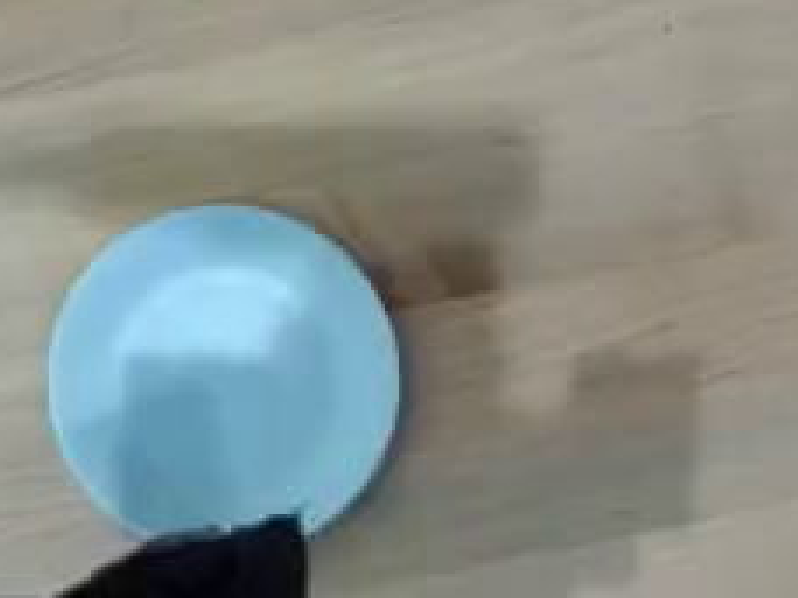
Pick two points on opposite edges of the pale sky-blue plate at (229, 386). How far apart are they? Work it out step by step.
Physical span ≈ 11.6 cm
Edges: (46, 379), (399, 364)
Apparent span = √((399 - 46)² + (379 - 364)²) = 353 px
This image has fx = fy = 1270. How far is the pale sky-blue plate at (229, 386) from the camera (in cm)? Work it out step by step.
Depth = focal length × physical span / apparent span = 1270 × 11.6 / 353 = 41.7 cm
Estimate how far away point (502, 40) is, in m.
0.416
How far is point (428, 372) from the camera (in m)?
0.429
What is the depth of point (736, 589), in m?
0.445
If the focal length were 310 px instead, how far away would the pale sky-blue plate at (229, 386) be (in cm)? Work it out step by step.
Depth = focal length × physical span / apparent span = 310 × 11.6 / 353 = 10.2 cm
